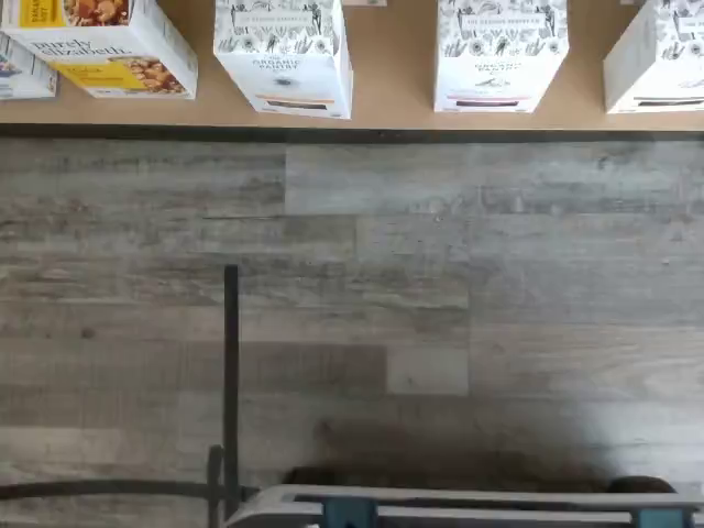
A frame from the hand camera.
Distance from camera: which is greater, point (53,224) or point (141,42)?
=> Point (53,224).
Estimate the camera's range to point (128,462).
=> About 34.8 in.
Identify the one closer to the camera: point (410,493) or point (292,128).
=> Point (410,493).
